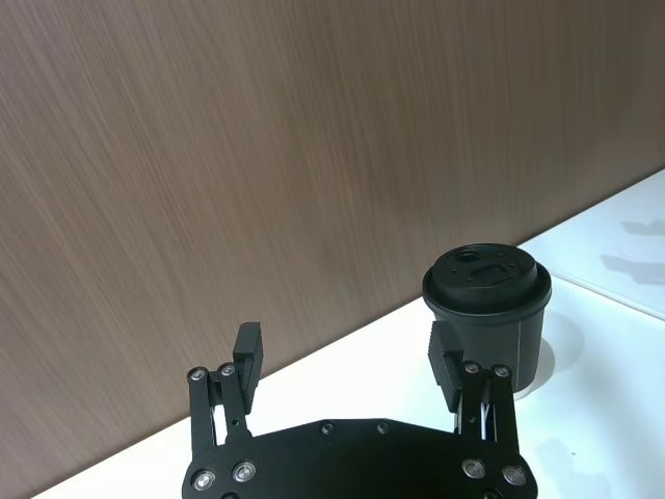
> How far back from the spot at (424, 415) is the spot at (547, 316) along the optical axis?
6.3 centimeters.
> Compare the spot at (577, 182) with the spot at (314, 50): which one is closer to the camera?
The spot at (314, 50).
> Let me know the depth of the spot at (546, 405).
30.6 centimeters.
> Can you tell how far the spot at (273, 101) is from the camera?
34.8 centimeters.
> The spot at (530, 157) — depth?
49.2 centimeters.
